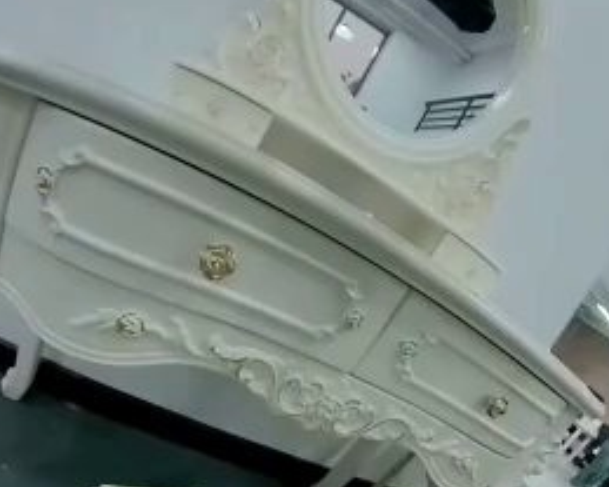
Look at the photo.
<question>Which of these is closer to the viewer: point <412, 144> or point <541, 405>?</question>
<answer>point <541, 405></answer>
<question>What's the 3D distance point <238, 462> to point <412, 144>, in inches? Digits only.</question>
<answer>36.7</answer>
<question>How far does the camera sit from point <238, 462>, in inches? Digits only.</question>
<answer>35.2</answer>
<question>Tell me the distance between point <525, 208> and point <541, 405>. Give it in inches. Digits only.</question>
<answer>21.5</answer>
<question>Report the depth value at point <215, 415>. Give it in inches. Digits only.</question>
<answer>33.6</answer>
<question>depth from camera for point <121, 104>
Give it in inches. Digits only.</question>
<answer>9.5</answer>
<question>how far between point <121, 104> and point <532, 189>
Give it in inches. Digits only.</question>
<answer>35.6</answer>
